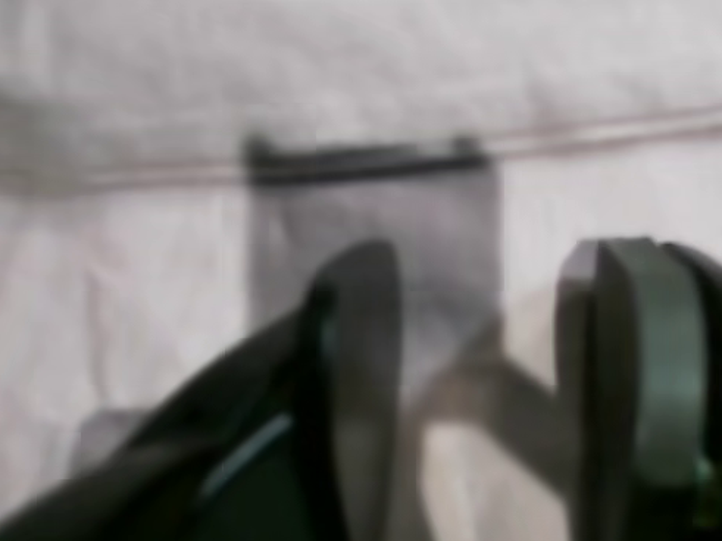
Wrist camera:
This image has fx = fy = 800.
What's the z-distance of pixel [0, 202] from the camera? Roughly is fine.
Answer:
139 mm
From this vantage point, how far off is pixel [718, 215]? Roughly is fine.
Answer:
120 mm
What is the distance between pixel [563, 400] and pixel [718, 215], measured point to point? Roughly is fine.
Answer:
39 mm
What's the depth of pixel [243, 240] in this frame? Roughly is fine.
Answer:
132 mm
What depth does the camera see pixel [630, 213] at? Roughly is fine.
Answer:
122 mm
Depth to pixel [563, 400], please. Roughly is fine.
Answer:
117 mm
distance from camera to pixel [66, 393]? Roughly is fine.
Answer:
130 mm
